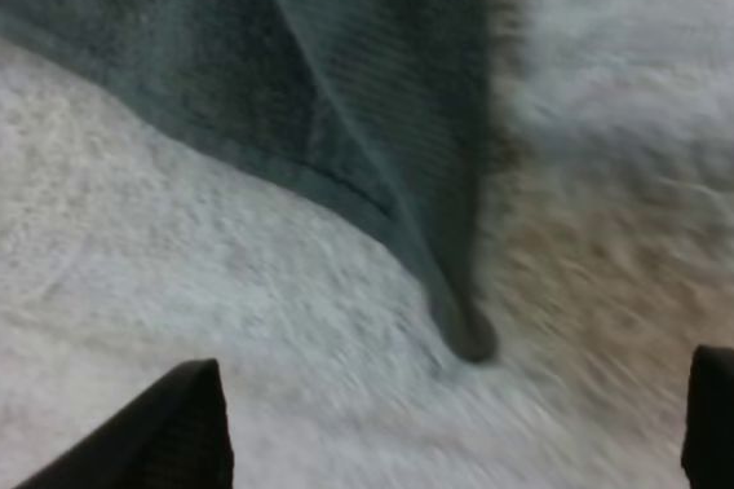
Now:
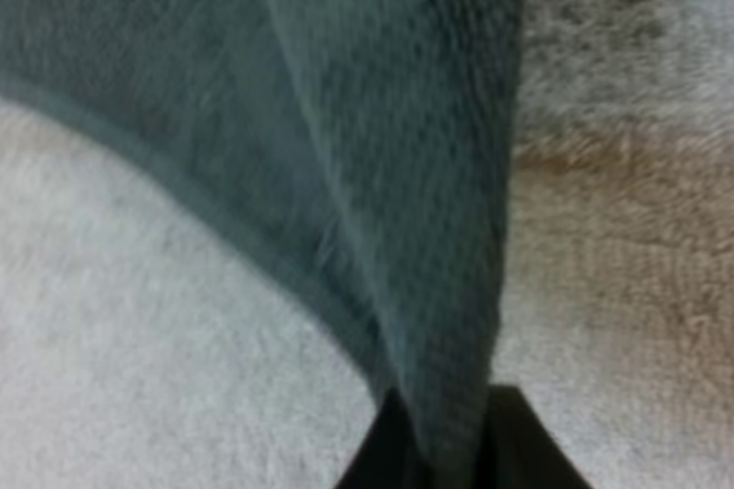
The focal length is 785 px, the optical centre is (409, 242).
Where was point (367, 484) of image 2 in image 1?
on the gripper
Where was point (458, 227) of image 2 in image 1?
moved
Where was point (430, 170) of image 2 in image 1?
moved
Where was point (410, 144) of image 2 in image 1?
moved
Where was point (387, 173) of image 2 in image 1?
moved
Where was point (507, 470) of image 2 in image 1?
on the gripper
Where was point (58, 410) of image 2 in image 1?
out of view
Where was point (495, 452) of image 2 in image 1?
on the gripper
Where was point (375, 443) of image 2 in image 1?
on the gripper
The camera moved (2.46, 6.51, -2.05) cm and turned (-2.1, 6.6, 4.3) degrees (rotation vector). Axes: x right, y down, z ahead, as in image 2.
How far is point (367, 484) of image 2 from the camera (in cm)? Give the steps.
Match in image 1: it moves with the camera, so can't triangulate
Depth ≈ 6.5 cm
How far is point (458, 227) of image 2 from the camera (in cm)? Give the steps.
Match in image 1: it moved, so can't triangulate
Depth ≈ 8.9 cm
